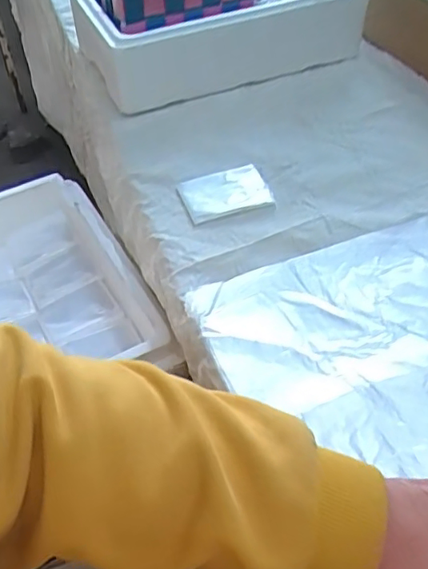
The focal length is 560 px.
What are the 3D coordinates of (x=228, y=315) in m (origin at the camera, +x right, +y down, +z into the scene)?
(0.011, 0.027, 0.474)

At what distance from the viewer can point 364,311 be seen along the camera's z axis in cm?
47.7

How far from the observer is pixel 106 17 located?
680mm

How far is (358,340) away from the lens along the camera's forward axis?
45.8 cm

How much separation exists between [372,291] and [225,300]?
125mm

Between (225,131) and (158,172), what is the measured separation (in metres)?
0.100

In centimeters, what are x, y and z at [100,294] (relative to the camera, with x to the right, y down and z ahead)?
(-13.2, 1.3, 64.5)

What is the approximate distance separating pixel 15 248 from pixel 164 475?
52.4cm

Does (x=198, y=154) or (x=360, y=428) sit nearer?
(x=360, y=428)

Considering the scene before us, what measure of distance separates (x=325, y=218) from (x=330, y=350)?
0.496 ft

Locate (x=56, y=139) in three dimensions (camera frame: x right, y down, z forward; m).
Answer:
(-0.459, -0.416, 1.641)

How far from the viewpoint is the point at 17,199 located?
695 millimetres

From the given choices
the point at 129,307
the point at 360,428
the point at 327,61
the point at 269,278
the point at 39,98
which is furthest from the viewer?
the point at 39,98

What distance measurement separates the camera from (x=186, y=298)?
0.492 meters

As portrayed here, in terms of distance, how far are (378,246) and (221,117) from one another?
261 millimetres

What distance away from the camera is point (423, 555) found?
0.995 feet

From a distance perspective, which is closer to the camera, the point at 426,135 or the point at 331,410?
the point at 331,410

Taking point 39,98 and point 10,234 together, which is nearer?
point 10,234

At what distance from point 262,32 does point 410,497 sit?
0.548m

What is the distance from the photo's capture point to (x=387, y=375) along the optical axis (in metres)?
0.437

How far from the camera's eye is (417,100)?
0.675 metres

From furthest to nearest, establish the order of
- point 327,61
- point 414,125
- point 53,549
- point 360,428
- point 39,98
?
point 39,98
point 327,61
point 414,125
point 360,428
point 53,549

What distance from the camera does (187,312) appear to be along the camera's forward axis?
485 millimetres
